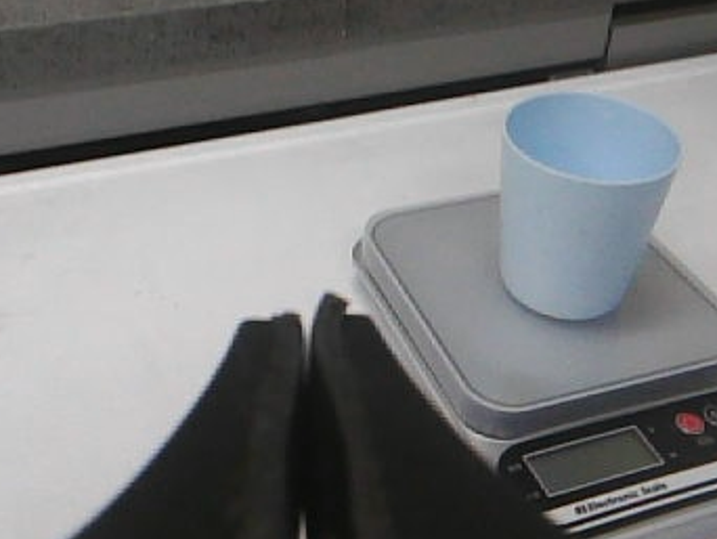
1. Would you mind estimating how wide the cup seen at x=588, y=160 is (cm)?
6.6 centimetres
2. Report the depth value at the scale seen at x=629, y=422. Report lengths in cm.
43.8 centimetres
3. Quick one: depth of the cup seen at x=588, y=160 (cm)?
48.0 centimetres
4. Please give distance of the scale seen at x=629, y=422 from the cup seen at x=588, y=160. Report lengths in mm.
118 millimetres
